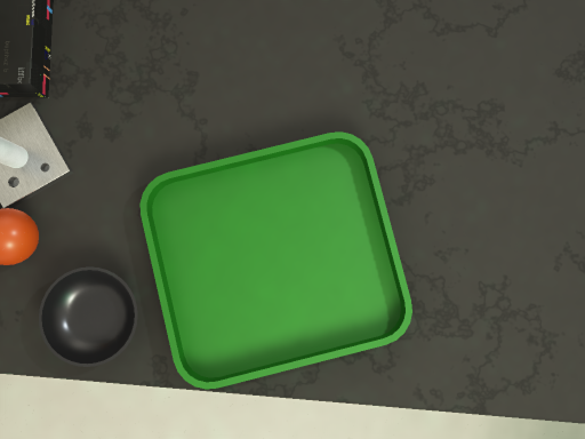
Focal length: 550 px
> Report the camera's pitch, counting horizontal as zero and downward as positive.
Around 84°
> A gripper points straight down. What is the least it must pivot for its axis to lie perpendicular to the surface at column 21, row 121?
Around 0°
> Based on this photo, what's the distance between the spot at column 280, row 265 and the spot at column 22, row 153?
Around 28.8 cm
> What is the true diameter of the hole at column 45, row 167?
Around 0.9 cm
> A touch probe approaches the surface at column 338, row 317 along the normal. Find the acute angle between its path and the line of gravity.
Around 0°
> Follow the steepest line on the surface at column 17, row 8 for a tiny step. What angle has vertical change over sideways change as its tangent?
Around 0°
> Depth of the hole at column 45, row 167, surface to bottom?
Around 1.0 cm
